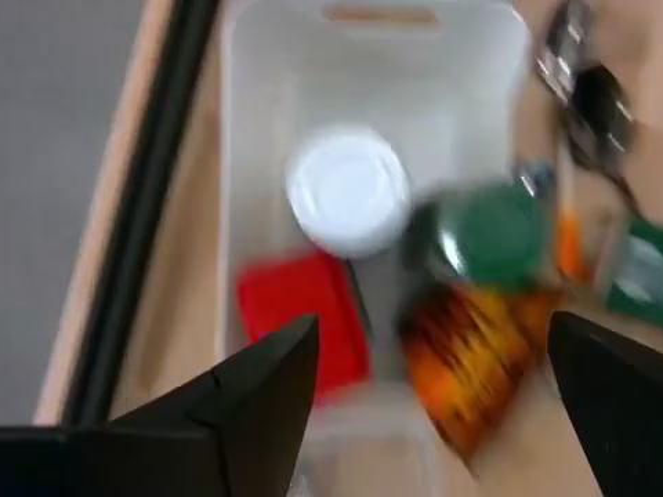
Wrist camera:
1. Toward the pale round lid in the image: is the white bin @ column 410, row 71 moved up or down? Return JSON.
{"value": "down"}
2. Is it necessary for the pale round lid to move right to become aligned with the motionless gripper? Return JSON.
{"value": true}
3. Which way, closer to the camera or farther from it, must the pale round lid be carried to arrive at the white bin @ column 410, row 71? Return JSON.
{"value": "farther"}
